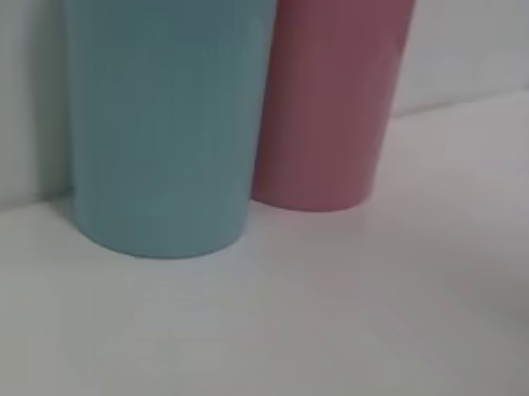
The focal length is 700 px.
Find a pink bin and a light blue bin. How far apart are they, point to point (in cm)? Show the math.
Pink bin: pixel (342, 27), depth ≈ 55.9 cm
Light blue bin: pixel (167, 62), depth ≈ 47.5 cm
Gap in the image plane ≈ 14.6 cm
Depth gap = 55.9 − 47.5 = 8.4 cm
Total distance = √(gap in the image plane² + depth gap²) = √(14.6² + 8.4²) = 16.8 cm
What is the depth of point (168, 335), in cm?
47.6
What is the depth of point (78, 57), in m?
0.50
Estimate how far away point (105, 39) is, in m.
0.48
